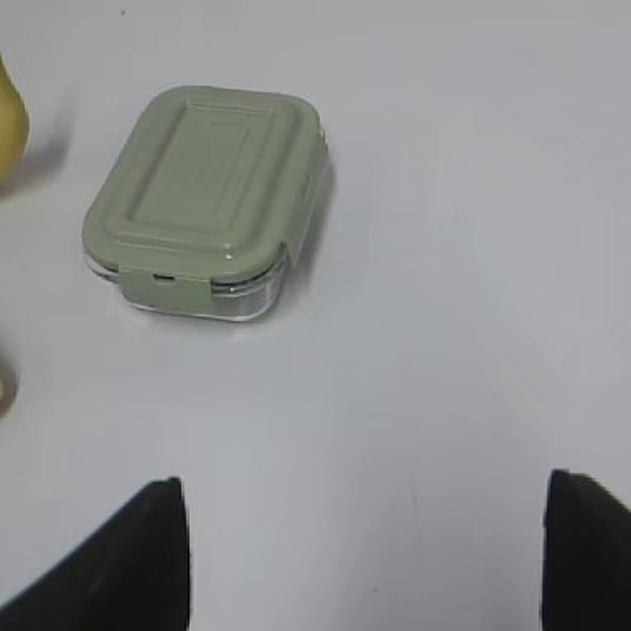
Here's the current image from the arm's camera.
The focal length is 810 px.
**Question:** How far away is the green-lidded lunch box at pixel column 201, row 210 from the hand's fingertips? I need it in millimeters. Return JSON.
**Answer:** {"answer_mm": 313}

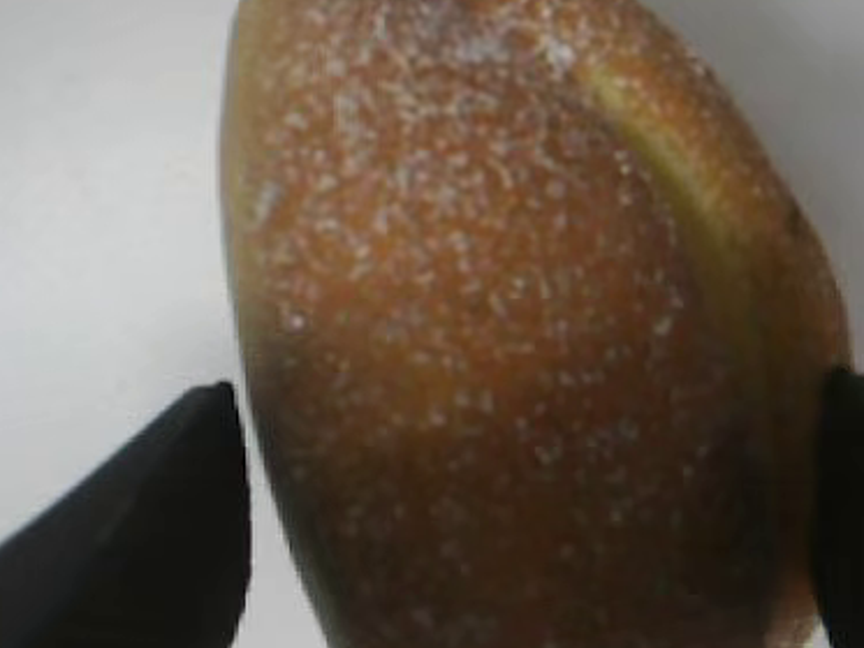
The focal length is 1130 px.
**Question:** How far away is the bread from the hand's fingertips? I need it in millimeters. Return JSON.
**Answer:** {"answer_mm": 22}

